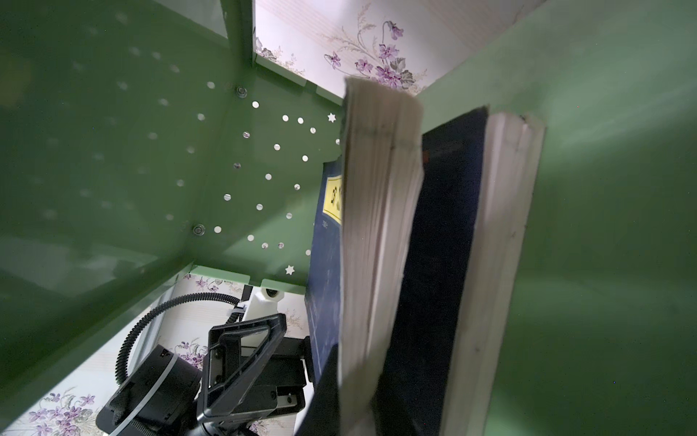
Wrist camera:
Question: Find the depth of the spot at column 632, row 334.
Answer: 0.065 m.

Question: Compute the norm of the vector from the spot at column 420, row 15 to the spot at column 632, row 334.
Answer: roughly 0.323 m

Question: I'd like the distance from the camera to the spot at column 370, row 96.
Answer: Roughly 0.063 m from the viewpoint.

